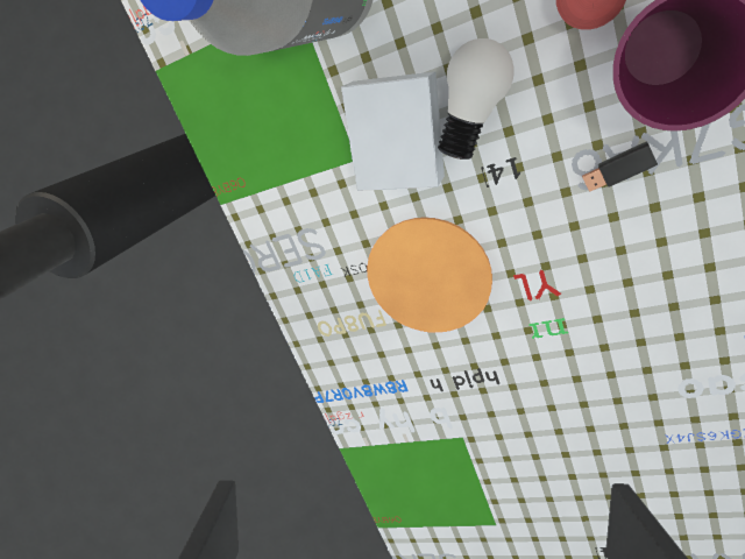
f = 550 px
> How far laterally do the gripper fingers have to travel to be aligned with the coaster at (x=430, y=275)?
It comes to 3.2 cm right.
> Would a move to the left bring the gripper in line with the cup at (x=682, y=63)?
No
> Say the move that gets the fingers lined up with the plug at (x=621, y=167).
Jog 15.1 cm right and 8.2 cm up.
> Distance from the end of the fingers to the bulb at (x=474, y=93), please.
About 27.7 cm straight-line.
